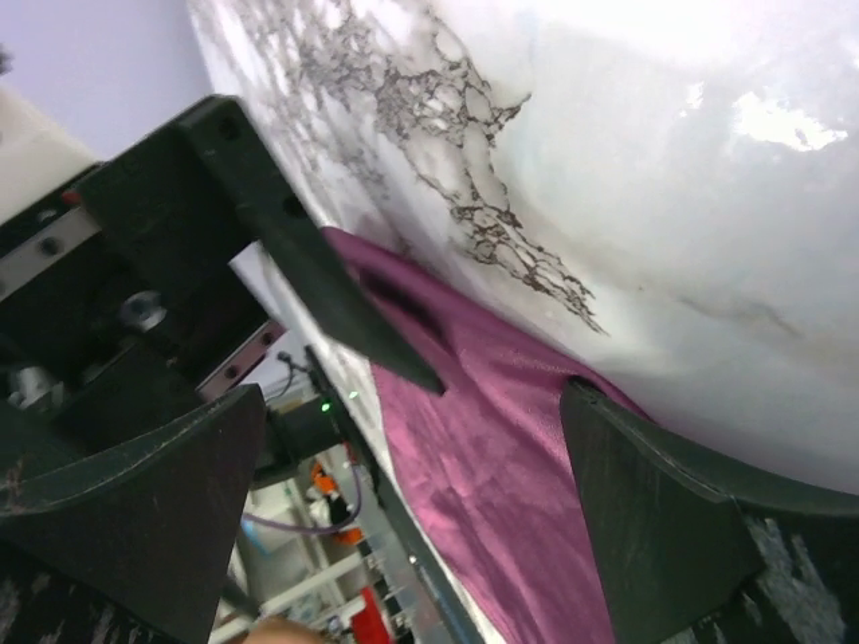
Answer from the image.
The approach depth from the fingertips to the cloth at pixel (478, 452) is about 28 millimetres.
